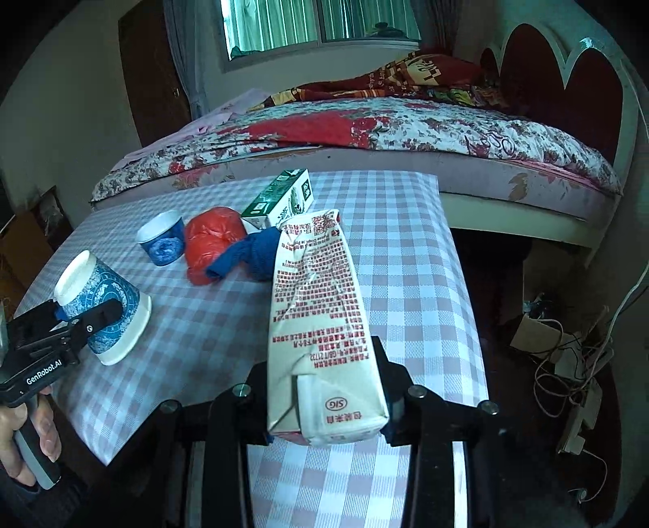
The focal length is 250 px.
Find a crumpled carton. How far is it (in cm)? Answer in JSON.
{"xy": [316, 309], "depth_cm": 9.4}
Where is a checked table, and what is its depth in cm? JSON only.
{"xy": [406, 264], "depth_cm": 24.2}
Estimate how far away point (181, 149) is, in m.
0.541
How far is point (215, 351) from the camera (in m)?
0.198
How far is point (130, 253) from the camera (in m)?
0.352
